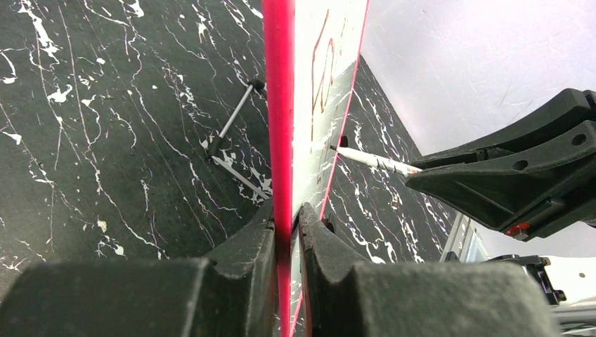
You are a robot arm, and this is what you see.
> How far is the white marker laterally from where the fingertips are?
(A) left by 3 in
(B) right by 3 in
B
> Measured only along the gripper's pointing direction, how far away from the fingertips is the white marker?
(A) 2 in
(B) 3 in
B
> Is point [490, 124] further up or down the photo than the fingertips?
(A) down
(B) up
B
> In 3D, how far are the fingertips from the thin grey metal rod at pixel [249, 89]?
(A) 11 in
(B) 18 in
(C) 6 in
A
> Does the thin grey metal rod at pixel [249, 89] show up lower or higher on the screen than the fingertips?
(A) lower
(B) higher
B
